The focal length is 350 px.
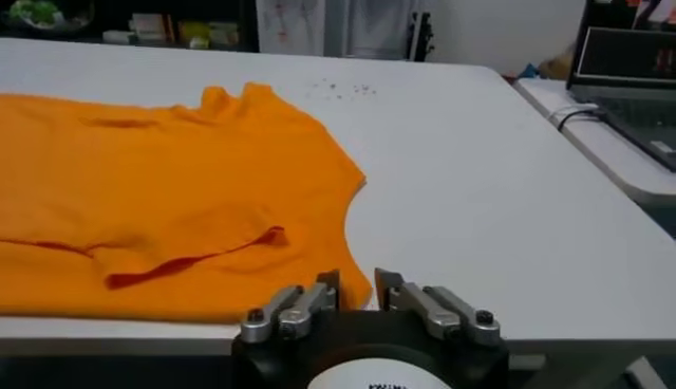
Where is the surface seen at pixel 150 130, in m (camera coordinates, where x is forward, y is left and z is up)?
(0.432, 0.241, 0.082)

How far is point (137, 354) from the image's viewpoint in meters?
0.23

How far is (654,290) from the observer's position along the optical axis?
0.943 ft

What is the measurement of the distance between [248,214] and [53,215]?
0.17 m

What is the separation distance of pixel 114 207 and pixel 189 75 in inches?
13.41

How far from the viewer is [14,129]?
1.340ft

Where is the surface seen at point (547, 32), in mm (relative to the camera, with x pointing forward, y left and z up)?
(1916, -1150, 914)

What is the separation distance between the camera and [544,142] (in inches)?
18.95

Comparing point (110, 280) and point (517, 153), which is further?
point (517, 153)

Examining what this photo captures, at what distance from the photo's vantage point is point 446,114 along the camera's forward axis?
529 mm

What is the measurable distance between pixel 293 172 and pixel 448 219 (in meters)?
0.17

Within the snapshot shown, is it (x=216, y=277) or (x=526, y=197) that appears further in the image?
(x=526, y=197)

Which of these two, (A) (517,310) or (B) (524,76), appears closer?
(A) (517,310)

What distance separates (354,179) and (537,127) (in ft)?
1.06

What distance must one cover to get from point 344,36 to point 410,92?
1291mm

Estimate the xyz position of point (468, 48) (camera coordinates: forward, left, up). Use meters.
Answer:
(1.961, -0.721, 0.842)

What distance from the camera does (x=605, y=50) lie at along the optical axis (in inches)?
23.46

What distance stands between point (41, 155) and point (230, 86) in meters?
0.27

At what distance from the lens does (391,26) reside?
1.90 metres

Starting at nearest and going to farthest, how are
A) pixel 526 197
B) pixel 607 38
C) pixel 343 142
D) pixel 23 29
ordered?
pixel 526 197, pixel 343 142, pixel 607 38, pixel 23 29

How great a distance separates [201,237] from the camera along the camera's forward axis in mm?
296

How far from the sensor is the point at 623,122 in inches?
20.18

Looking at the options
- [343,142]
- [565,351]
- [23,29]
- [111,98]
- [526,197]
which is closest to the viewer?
[565,351]
